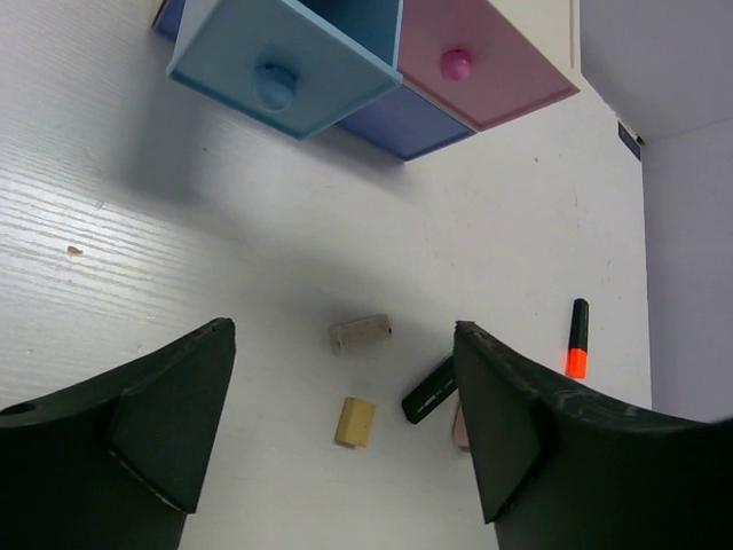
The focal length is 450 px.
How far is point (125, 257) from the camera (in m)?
0.254
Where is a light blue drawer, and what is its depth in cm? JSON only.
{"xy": [276, 69], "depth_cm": 18.5}
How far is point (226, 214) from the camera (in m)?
0.296
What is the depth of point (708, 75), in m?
0.722
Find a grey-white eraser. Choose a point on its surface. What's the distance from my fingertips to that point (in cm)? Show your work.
Where the fingertips would meet: at (341, 330), depth ≈ 14.9 cm
Grey-white eraser: at (360, 332), depth ≈ 34.7 cm
Forward = object depth − fingertip depth = 34.7 − 14.9 = 19.8 cm
Right of the fingertips ≈ 0.7 cm
Down from the fingertips ≈ 2.4 cm
Straight-line distance = √(forward² + right² + down²) = √(19.8² + 0.7² + 2.4²) = 20.0 cm
